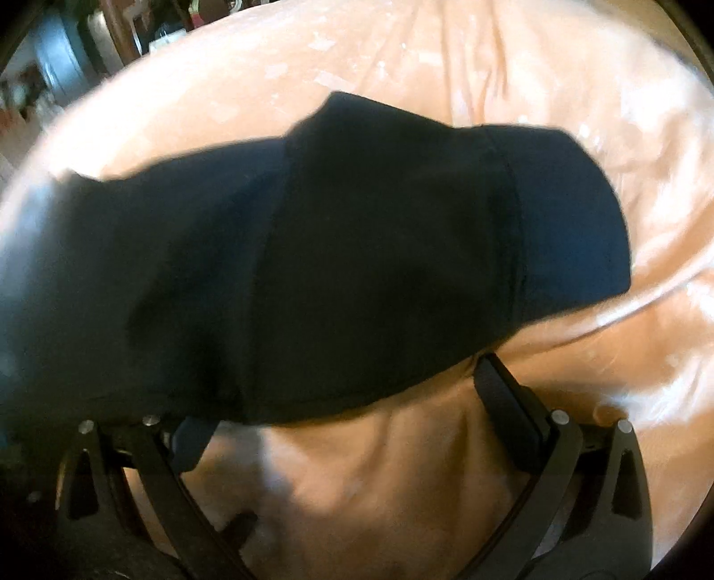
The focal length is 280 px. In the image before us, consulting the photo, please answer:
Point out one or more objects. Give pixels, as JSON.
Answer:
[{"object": "peach bedsheet", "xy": [512, 80]}]

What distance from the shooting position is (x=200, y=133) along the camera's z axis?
223 millimetres
